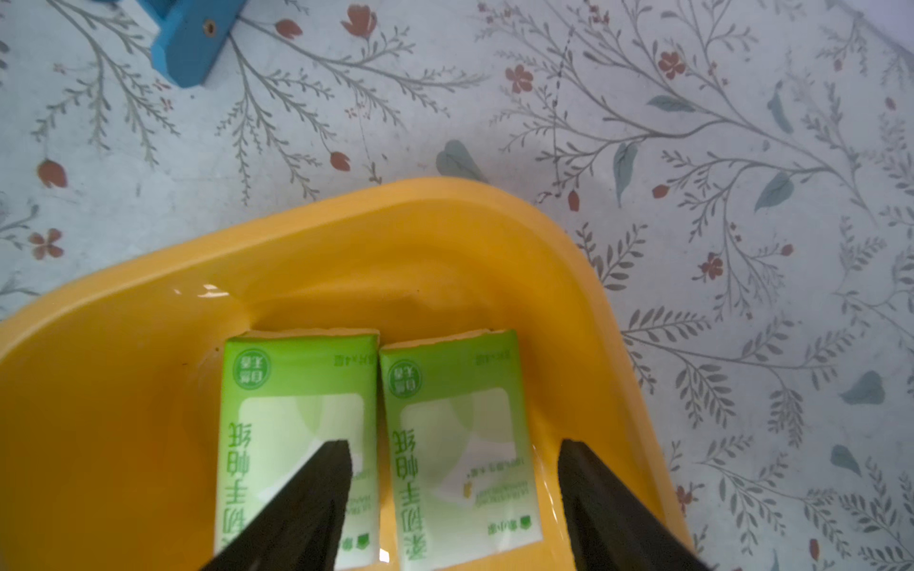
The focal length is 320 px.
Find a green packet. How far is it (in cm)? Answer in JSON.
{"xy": [461, 458], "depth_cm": 11.6}
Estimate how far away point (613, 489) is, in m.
0.075
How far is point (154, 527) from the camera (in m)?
0.103
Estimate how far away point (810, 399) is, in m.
0.179
